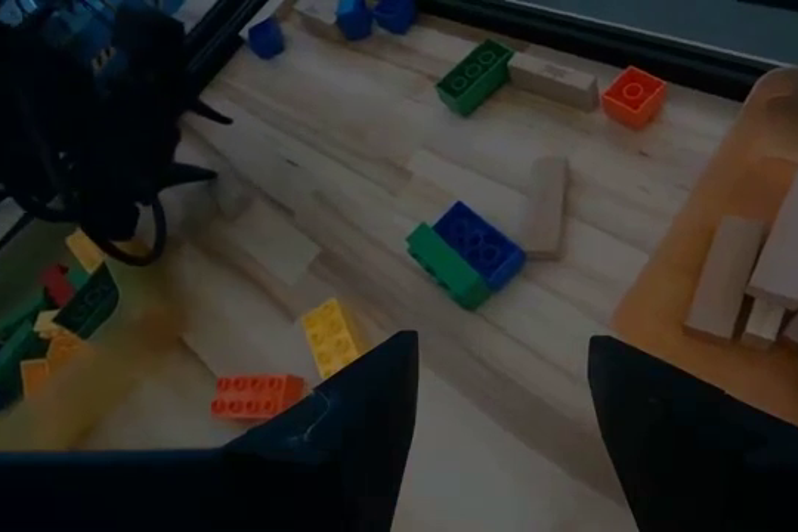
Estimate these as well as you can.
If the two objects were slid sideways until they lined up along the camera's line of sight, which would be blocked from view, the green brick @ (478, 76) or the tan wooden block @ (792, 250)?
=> The green brick
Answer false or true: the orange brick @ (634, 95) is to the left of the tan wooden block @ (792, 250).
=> True
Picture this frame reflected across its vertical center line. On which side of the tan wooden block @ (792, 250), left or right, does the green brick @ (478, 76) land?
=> Right
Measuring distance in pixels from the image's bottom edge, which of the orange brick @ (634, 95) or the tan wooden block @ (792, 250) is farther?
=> The orange brick
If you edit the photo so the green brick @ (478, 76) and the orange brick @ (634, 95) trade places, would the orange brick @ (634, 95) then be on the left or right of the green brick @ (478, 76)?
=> Left
